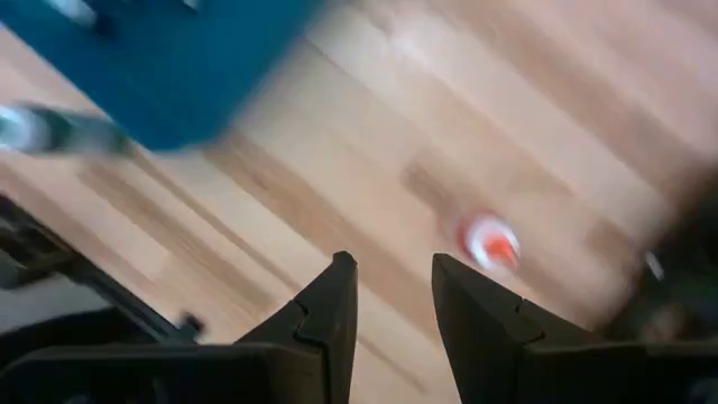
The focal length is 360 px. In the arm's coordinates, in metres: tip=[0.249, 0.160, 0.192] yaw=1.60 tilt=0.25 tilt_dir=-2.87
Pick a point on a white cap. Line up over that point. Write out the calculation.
White cap: pixel (24, 127)
Spot straight below the gripper: (388, 198)
Error right in the picture ≈ -0.230 m
Error up in the picture ≈ 0.054 m
Picture right, in the arm's axes = (cos(yaw), sin(yaw)) = (cos(1.60), sin(1.60)) = (-0.029, 1.000)
Picture up, in the arm's axes = (-sin(yaw), cos(yaw)) = (-1.000, -0.029)
Move = error right * picture right + error up * picture up = -0.230 * (-0.029, 1.000) + 0.054 * (-1.000, -0.029) = (-0.047, -0.232) m
Goal = tip + move = (0.249, 0.160) + (-0.047, -0.232) = (0.202, -0.072) m
Distance to move = sqrt((-0.047)^2 + (-0.232)^2) = 0.237 m
Lined up before the move (within 0.02 m)? 0.237 >= 0.02, so no
